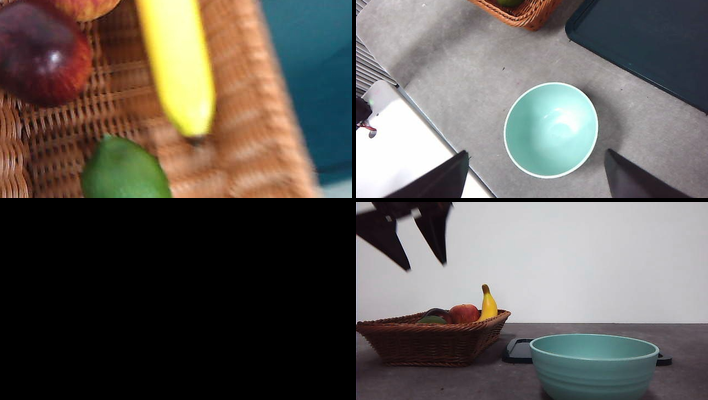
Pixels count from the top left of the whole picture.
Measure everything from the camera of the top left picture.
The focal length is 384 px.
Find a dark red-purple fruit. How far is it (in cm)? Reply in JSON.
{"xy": [35, 52], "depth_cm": 21.3}
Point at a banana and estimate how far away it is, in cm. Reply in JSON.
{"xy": [174, 42], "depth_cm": 24.4}
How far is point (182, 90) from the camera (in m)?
0.24
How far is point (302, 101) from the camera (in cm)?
29.7
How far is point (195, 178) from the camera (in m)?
0.27
